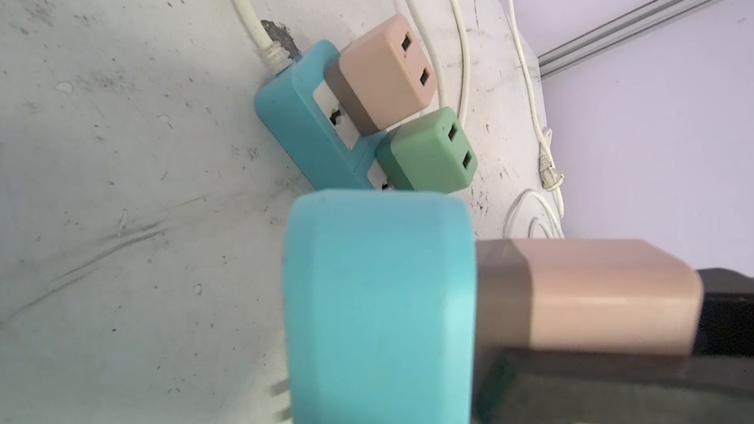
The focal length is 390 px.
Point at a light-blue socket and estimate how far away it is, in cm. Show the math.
Location: (376, 369)
Opposite edges: (291, 402), (470, 402)
Size in the image = 470 − 291 = 179 px
Actual size ≈ 3.0 cm
Distance = focal length × actual size ÷ size in the image = 390 × 3.0 ÷ 179 = 6.5 cm
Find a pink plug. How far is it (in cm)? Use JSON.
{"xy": [617, 294], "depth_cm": 7.4}
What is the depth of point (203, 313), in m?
0.171
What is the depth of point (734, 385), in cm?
6.7
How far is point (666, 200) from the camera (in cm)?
65.7
